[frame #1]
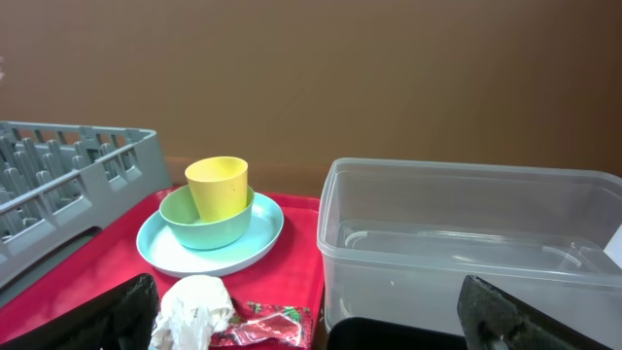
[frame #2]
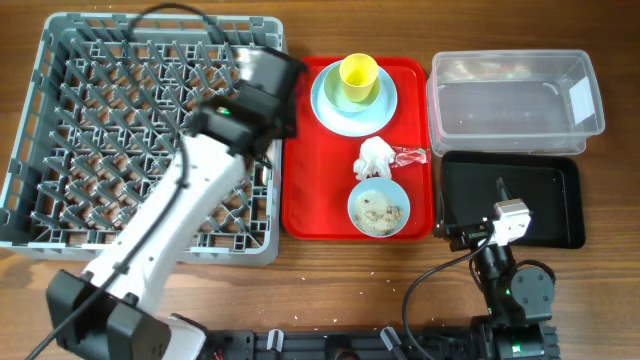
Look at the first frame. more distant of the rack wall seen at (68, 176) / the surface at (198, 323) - The rack wall seen at (68, 176)
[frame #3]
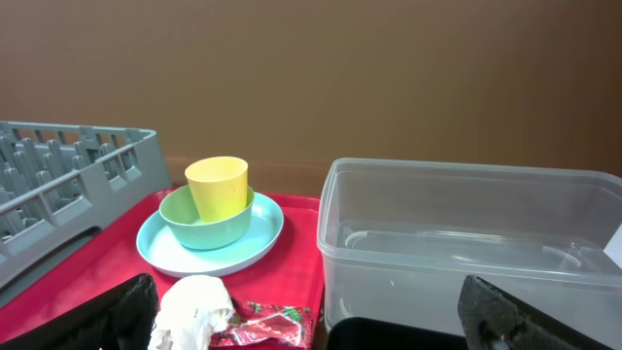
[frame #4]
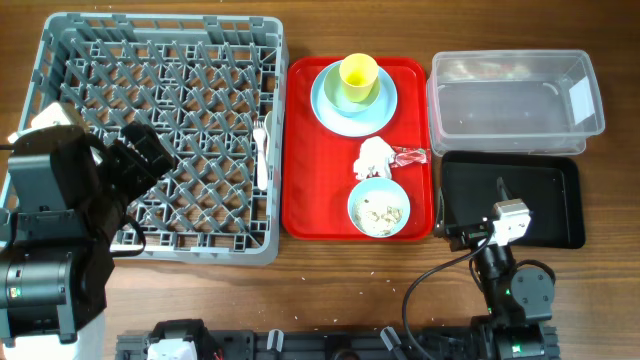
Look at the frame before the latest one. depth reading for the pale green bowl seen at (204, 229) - 356 millimeters
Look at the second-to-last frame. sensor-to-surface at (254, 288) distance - 334 millimeters
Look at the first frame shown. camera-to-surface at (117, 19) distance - 586 millimeters
